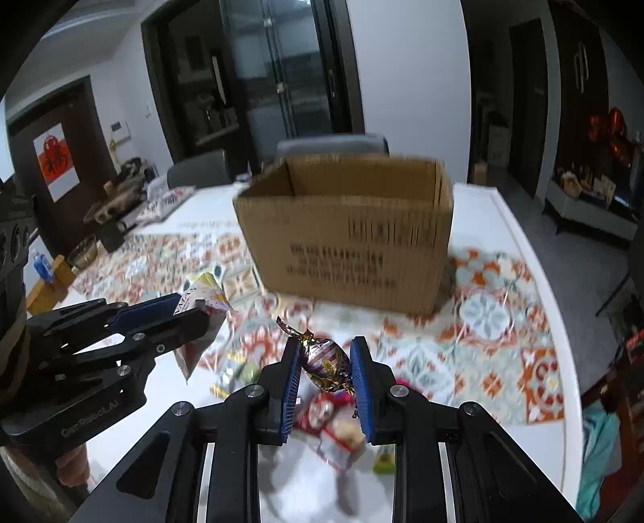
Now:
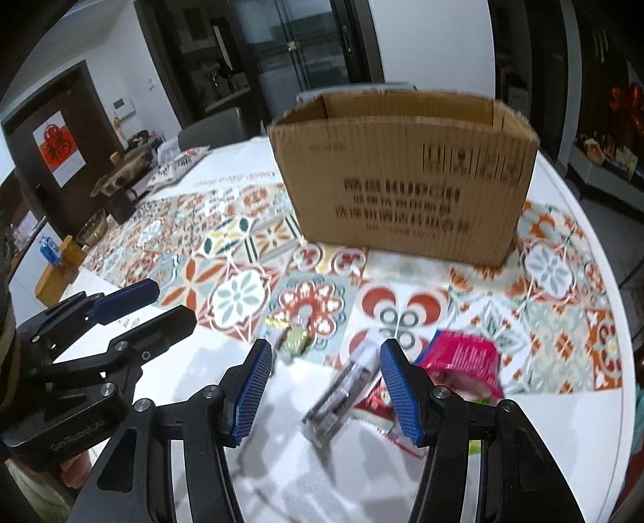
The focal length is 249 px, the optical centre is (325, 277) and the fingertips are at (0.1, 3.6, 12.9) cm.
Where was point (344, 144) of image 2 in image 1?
[288, 218]
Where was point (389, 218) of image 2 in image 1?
[328, 276]
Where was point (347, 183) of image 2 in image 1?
[293, 248]
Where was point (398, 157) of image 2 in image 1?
[330, 230]
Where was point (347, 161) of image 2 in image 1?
[292, 231]
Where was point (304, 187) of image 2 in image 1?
[260, 249]
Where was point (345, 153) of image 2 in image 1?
[290, 225]
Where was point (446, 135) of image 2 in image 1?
[366, 213]
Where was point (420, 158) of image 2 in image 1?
[346, 231]
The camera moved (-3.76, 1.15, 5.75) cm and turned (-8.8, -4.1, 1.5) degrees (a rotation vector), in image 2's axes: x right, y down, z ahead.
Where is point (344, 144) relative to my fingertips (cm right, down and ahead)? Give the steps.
In image 1: (288, 218)
Lens distortion: too large to triangulate
Depth by eye ≈ 18.0 cm
Right of the camera ≈ 1.5 cm
Down from the camera ≈ -10.7 cm
From the fingertips = (right, down, depth) − fingertips = (1.5, -10.7, 18.0) − (0.1, 3.6, 12.9) = (1.4, -14.3, 5.1) cm
Between the fingers? no
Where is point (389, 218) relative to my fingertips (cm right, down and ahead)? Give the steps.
In image 1: (328, 276)
Lens distortion: too large to triangulate
Depth by eye ≈ 22.9 cm
Right of the camera ≈ 6.1 cm
Down from the camera ≈ -5.7 cm
From the fingertips = (right, down, depth) − fingertips = (6.1, -5.7, 22.9) − (0.1, 3.6, 12.9) = (6.0, -9.3, 10.0) cm
Between the fingers? no
